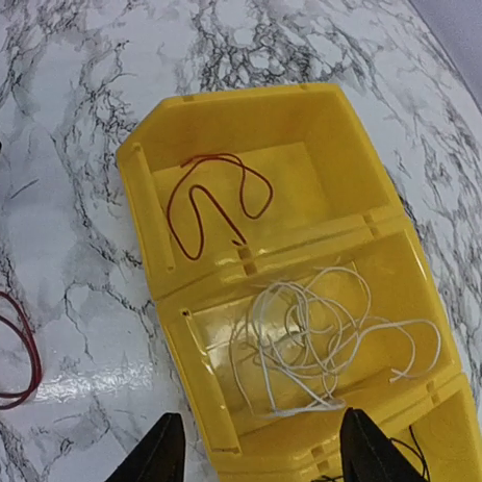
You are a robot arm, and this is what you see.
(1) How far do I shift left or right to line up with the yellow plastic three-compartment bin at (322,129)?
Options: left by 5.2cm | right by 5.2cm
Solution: right by 5.2cm
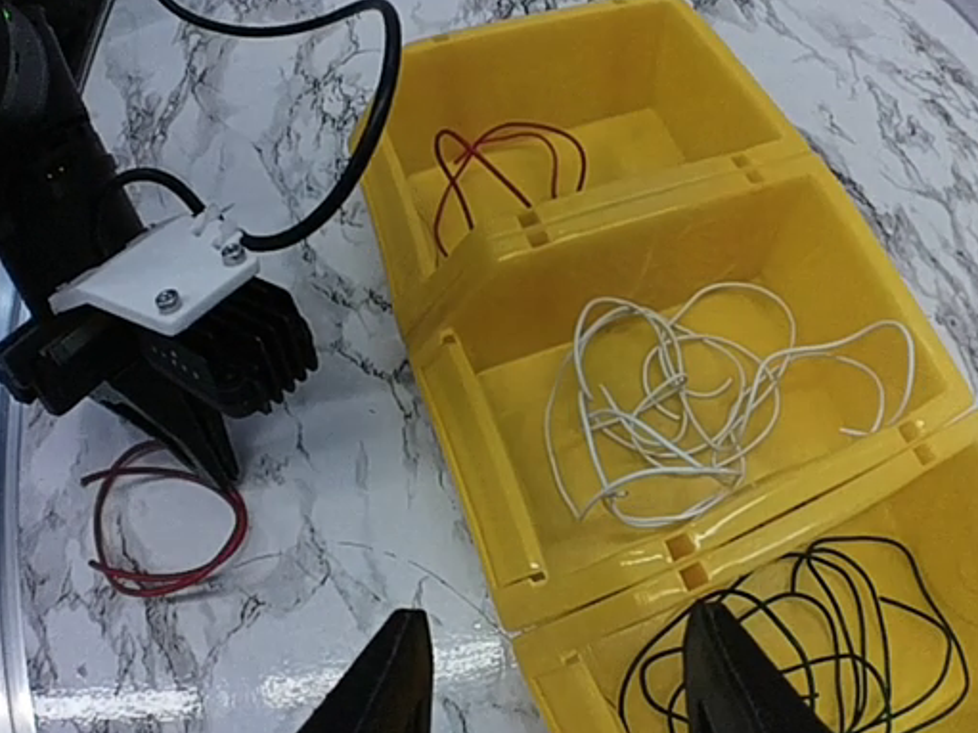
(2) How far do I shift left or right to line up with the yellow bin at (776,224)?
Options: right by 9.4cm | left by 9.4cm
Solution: right by 9.4cm
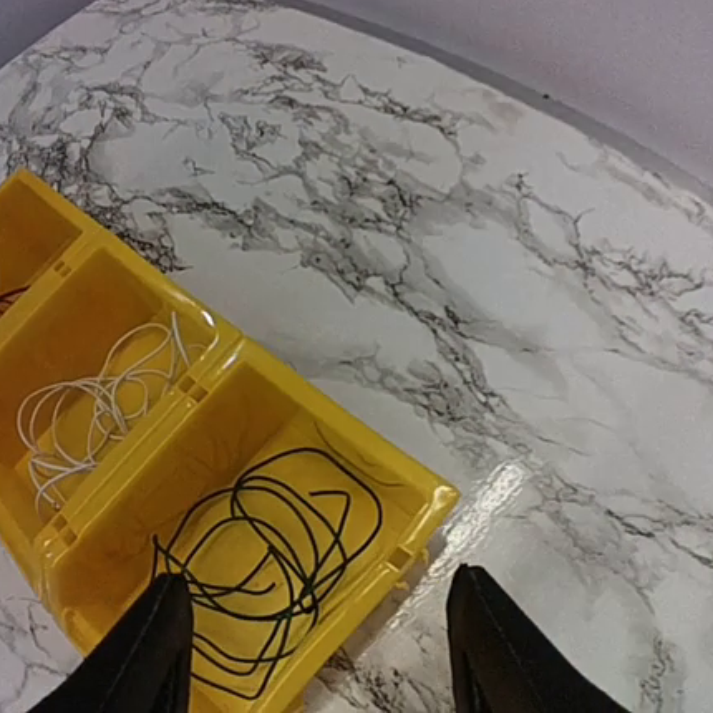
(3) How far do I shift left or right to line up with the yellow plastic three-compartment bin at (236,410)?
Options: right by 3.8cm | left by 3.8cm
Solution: left by 3.8cm
